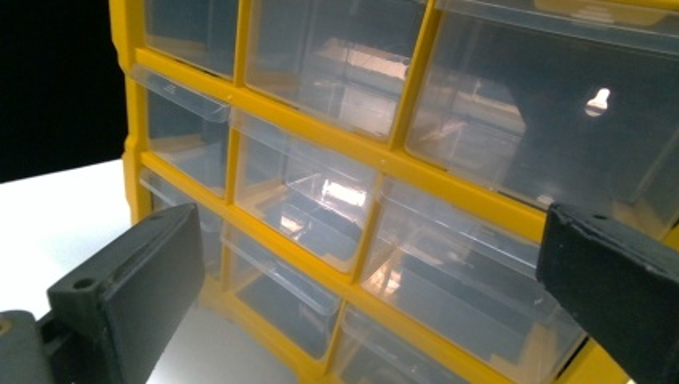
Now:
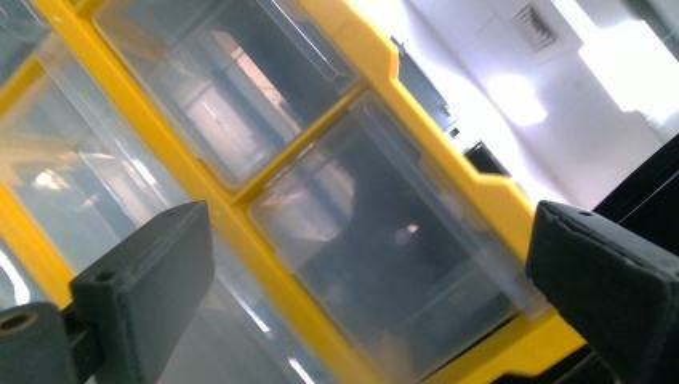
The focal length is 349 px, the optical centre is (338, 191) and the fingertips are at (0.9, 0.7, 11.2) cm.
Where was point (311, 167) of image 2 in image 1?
[443, 102]
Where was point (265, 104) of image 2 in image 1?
[383, 80]
